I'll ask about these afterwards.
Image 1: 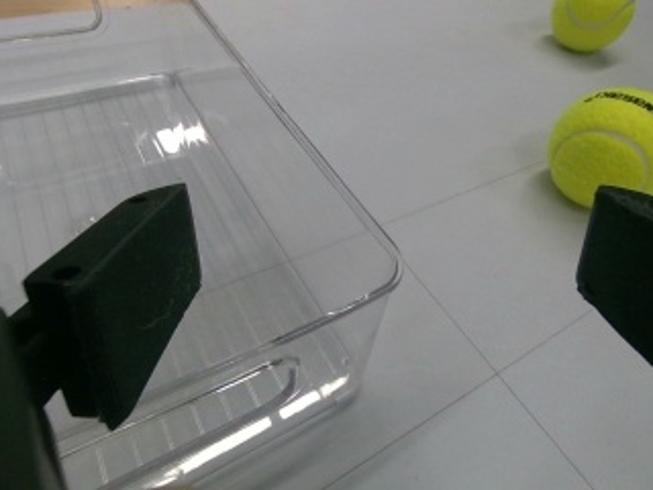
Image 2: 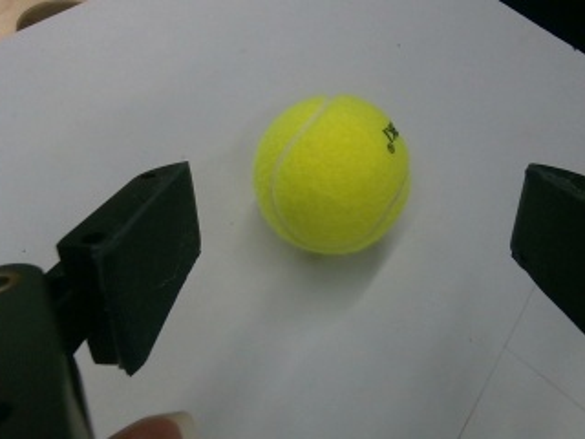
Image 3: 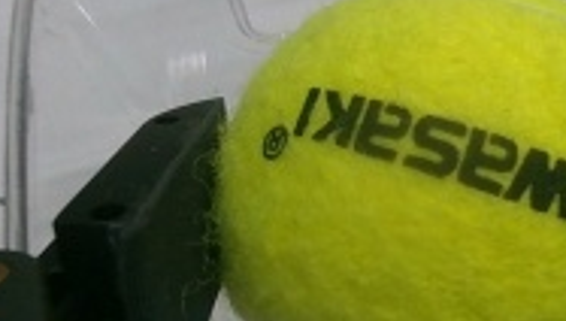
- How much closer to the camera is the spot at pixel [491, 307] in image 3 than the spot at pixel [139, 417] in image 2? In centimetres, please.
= 7.7
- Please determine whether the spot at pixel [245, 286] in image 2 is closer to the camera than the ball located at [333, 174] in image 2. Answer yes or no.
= no
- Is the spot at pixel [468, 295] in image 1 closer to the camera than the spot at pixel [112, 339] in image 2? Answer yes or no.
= no
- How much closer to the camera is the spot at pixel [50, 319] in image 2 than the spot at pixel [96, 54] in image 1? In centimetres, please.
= 25.5
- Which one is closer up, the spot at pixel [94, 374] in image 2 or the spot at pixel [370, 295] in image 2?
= spot at pixel [94, 374] in image 2
